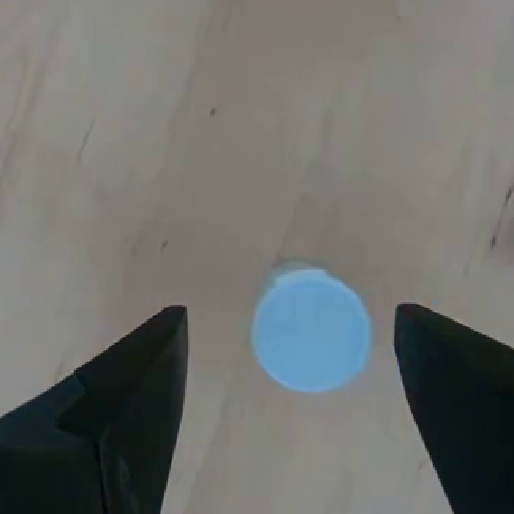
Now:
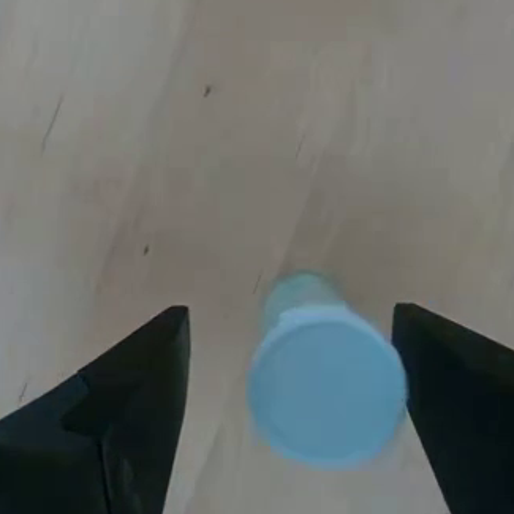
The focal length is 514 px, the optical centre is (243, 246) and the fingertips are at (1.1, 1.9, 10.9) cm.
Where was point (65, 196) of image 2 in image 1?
[95, 202]
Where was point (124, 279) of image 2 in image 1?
[143, 272]
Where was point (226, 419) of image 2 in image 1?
[231, 393]
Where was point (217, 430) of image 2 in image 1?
[222, 403]
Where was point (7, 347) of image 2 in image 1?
[47, 332]
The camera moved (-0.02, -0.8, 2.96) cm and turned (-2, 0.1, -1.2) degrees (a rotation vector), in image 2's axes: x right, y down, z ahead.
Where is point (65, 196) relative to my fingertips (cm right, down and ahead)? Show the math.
Match in image 1: (95, 202)
Lens distortion: small
Corrected for the turn = (95, 202) rotated by (2, -0.1, 1.2) degrees = (95, 181)
Disparity in x = 95 − 65 = 30 px
Pixels from centre = 95 − 243 = -148 px
Depth = (focal length × move right − pixels from centre × move ahead) ÷ disparity = (514 × (-0.02) − (-148) × 2.96) ÷ 30 = (-10.28 − (-438.08)) ÷ 30 = 427.8 ÷ 30 = 14.3 cm
Right of the camera = (x − centre x) × depth ÷ focal length = (65 − 243) × 14.3 ÷ 514 = -5.0 cm
Down from the camera = (y − centre y) × depth ÷ focal length = (196 − 246) × 14.3 ÷ 514 = -1.4 cm
Offset = (right, down, depth) − fingertips = (-5.0, -1.4, 14.3) − (1.1, 1.9, 10.9) = (-6.1, -3.3, 3.4) cm
Is that point where the fingertips would close? no
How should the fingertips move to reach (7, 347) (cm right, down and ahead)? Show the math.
Match in image 1: (47, 332)
Lens distortion: small
Corrected for the turn = (47, 332) rotated by (2, -0.1, 1.2) degrees = (45, 310)
Disparity in x = 45 − 7 = 38 px
Pixels from centre = 45 − 243 = -198 px
Depth = (focal length × move right − pixels from centre × move ahead) ÷ disparity = (514 × (-0.02) − (-198) × 2.96) ÷ 38 = (-10.28 − (-586.08)) ÷ 38 = 575.8 ÷ 38 = 15.2 cm
Right of the camera = (x − centre x) × depth ÷ focal length = (7 − 243) × 15.2 ÷ 514 = -7.0 cm
Down from the camera = (y − centre y) × depth ÷ focal length = (347 − 246) × 15.2 ÷ 514 = 3.0 cm
Offset = (right, down, depth) − fingertips = (-7.0, 3.0, 15.2) − (1.1, 1.9, 10.9) = (-8.1, 1.1, 4.3) cm
Is that point where the fingertips would close? no
